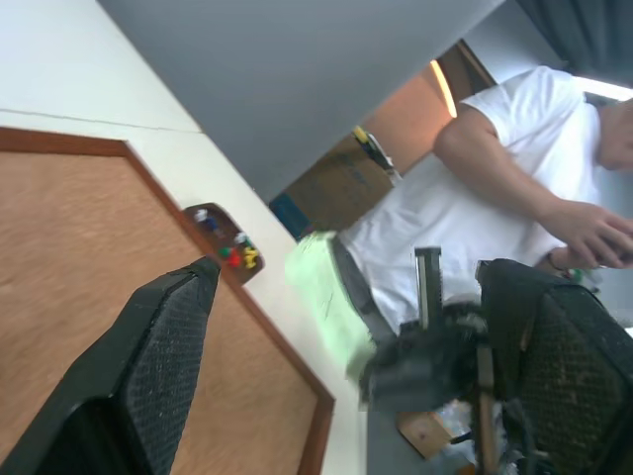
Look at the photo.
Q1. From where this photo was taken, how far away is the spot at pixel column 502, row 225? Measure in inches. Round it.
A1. I'd say 29 inches.

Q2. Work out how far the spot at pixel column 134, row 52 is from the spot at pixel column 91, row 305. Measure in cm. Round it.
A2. I get 49 centimeters.

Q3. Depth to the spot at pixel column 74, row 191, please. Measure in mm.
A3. It's about 249 millimeters away.

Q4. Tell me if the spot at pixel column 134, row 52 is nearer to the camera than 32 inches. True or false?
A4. true

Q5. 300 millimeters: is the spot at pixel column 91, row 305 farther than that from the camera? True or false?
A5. false

